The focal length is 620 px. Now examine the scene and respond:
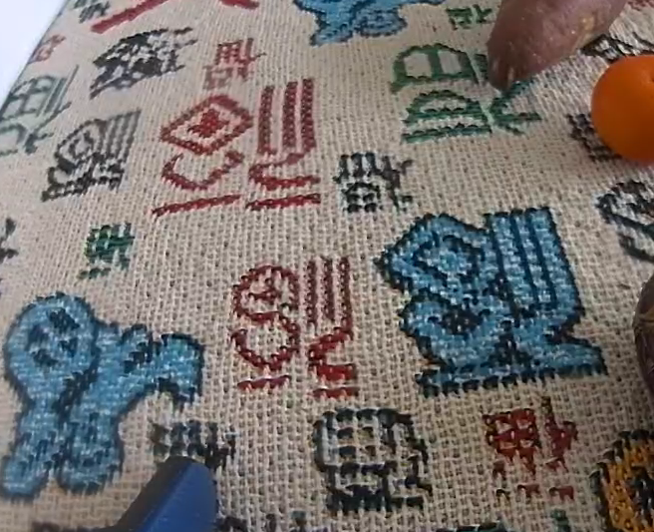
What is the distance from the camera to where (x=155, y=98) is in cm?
21.3

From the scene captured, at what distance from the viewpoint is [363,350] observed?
0.133m

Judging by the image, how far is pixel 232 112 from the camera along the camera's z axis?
0.651 ft

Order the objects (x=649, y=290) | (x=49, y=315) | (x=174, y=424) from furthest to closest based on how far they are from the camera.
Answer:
(x=49, y=315) > (x=174, y=424) > (x=649, y=290)

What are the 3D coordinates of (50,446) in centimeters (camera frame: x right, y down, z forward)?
(-6.7, 4.0, 13.1)

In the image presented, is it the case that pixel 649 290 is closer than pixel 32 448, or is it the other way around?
pixel 649 290

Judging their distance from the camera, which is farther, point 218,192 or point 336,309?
point 218,192

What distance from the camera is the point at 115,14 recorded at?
0.274 metres

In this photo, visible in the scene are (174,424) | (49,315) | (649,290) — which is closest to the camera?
(649,290)

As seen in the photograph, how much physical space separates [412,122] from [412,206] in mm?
36

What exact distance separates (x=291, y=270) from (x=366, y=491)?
0.058 metres

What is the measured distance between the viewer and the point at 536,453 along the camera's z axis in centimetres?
11.0

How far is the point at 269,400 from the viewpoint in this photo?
12.8 centimetres

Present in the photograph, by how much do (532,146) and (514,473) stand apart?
9.6cm

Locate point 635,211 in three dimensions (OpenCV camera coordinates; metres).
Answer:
(0.078, -0.015, 0.143)

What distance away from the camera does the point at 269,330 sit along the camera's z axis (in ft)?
0.461

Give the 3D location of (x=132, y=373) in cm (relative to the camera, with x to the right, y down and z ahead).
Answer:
(-4.7, 2.5, 14.0)

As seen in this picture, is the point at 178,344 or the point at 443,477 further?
the point at 178,344

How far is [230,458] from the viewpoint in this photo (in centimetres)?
12.1

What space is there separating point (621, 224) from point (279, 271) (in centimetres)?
8.6

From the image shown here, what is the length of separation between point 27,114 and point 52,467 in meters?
0.160

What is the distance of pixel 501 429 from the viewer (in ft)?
0.376

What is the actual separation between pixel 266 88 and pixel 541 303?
12.2 centimetres
